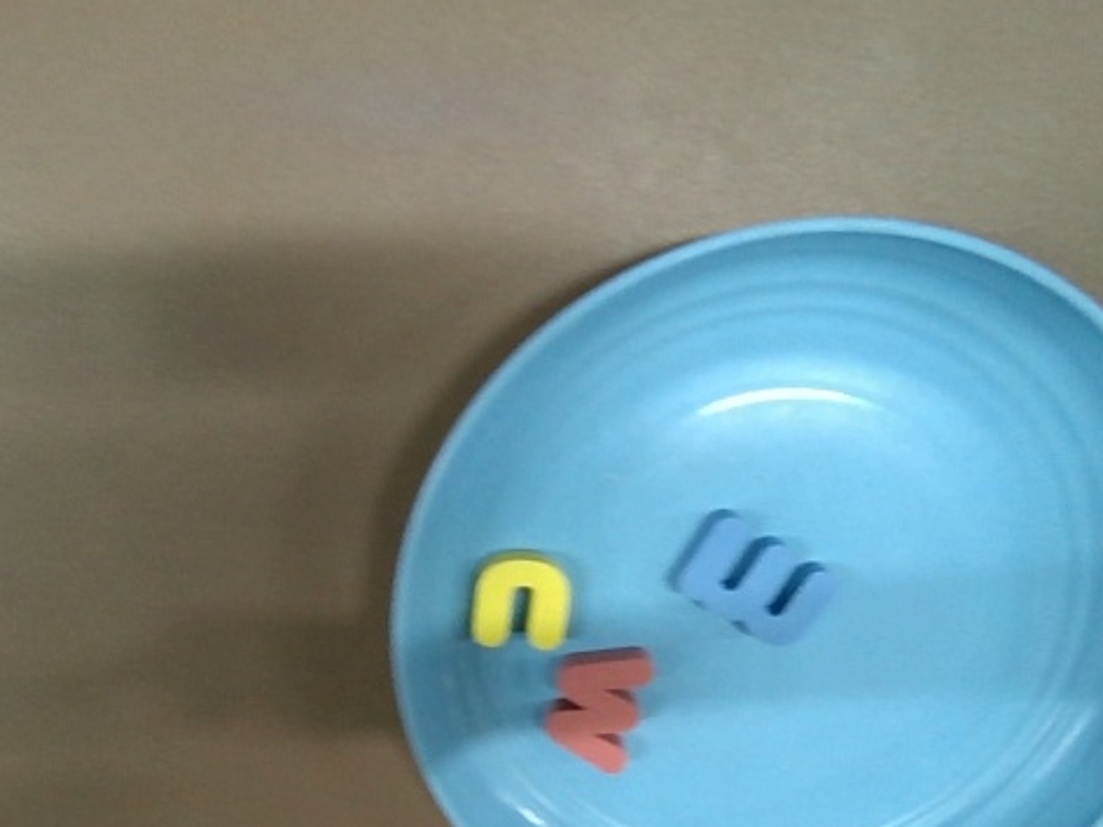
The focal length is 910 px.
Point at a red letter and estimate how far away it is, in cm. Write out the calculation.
Pixel: (601, 706)
Edge pixels: (558, 691), (639, 715)
Size in the image = sqrt((639 - 558)**2 + (715 - 691)**2) = 84 px
True size ~ 2.3 cm
Distance = focal length * true size / size in the image = 910 * 2.3 / 84 = 24.9 cm
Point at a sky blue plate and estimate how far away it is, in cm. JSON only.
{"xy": [991, 751], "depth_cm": 24.5}
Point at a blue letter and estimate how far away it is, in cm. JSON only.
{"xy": [755, 575], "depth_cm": 22.7}
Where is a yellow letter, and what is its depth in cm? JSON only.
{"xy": [522, 568], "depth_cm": 22.6}
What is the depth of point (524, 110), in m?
0.204
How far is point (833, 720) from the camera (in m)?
0.246
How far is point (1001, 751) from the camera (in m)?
0.245
